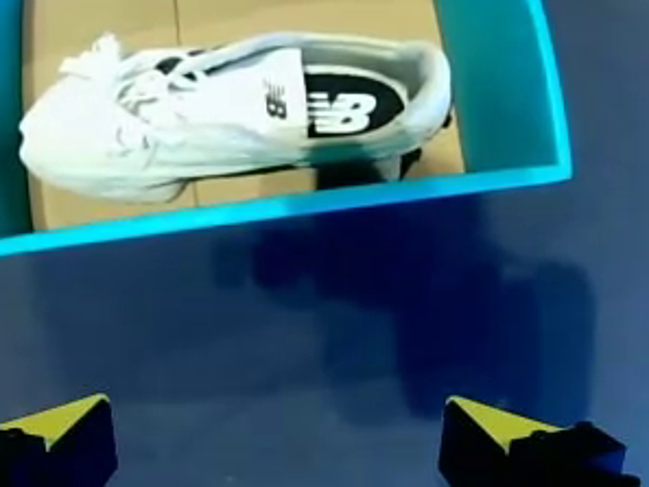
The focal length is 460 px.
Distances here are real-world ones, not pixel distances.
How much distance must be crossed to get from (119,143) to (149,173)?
0.088 ft

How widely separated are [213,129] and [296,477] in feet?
0.984

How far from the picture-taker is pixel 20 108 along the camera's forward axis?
313 mm

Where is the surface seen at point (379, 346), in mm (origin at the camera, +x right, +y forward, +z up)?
(45, 361, -82)

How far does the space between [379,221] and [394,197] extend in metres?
0.142

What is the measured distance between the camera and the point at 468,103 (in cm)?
32.1

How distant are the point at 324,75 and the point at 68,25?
0.224 metres

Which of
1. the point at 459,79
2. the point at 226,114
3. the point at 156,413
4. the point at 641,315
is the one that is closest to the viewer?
the point at 226,114

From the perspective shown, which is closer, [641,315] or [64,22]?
[64,22]

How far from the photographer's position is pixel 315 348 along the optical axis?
357 millimetres

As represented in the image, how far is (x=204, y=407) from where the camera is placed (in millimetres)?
355

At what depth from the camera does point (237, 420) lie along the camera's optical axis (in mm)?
358

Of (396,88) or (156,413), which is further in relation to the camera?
(156,413)

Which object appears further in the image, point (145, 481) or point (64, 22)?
point (145, 481)

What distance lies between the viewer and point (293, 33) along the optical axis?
238 mm

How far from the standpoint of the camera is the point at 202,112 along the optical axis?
239 millimetres

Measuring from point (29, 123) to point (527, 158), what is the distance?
32.5 cm

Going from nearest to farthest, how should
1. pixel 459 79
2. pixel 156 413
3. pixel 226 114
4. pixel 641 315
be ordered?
pixel 226 114, pixel 459 79, pixel 156 413, pixel 641 315

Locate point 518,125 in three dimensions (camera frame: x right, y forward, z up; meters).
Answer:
(0.119, 0.256, 0.070)

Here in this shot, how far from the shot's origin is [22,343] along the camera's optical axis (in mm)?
337

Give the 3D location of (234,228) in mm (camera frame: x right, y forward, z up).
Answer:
(-67, 343, 12)

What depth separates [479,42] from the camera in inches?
11.13

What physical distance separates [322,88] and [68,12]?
232mm
